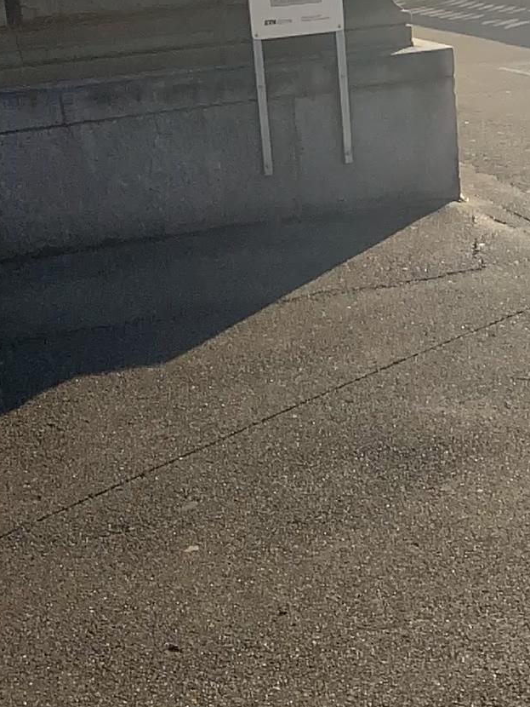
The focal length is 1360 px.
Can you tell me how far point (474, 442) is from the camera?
12.4 feet

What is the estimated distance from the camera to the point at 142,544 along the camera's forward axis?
3343 mm

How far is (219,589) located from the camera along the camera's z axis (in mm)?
3128

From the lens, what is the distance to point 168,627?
2993mm

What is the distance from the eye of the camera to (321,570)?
10.4 feet

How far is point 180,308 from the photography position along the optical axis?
499 cm

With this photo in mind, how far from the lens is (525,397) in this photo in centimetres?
403

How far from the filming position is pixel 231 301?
5.06m
